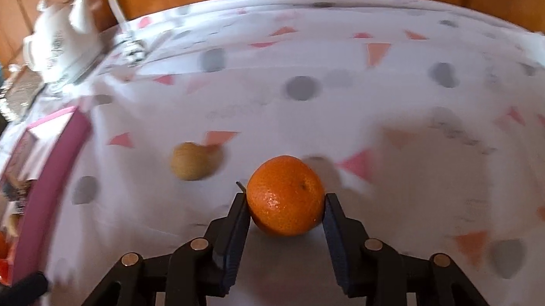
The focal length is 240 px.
Which should a helper touch first if told to work through the objects from left to right in this photo, the tan round fruit at (193, 162) or the loose orange at (287, 195)?
Answer: The tan round fruit
To crop this photo so the loose orange at (287, 195) is cut out but the tan round fruit at (193, 162) stays in, which side should be trimmed: left or right?
Answer: Right
